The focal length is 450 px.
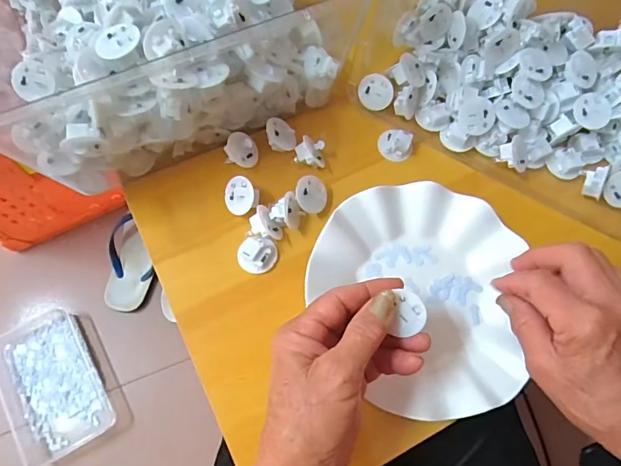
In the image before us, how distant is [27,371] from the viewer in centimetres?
79.9

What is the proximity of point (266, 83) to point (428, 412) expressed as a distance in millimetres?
277

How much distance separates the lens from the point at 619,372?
0.851ft

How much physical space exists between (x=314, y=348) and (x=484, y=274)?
0.587 ft

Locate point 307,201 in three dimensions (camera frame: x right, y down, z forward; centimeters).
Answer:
(-0.2, -2.7, 38.1)

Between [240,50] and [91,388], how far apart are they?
2.331 ft

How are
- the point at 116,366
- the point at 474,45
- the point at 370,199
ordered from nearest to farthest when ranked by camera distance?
the point at 370,199 < the point at 474,45 < the point at 116,366

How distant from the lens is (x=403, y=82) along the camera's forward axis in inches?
16.03

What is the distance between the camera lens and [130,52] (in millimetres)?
315

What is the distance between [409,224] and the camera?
387 millimetres

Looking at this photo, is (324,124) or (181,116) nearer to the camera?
(181,116)

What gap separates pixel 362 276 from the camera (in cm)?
37.5

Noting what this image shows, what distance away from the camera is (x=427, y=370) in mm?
344

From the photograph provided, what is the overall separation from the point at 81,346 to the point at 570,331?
2.657ft

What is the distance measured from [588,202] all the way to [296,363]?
0.317 metres

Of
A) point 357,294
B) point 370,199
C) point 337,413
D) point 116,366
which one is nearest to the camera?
point 337,413

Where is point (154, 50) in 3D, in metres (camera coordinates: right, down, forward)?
(-0.107, -0.125, 0.306)

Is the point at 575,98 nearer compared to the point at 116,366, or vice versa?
the point at 575,98

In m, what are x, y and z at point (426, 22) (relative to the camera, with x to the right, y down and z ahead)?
(0.108, -0.196, 0.419)

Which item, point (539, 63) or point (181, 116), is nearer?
point (181, 116)

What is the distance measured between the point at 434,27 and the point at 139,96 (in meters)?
0.277

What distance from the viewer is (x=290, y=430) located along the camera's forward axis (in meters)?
0.248

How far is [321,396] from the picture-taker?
0.253 m
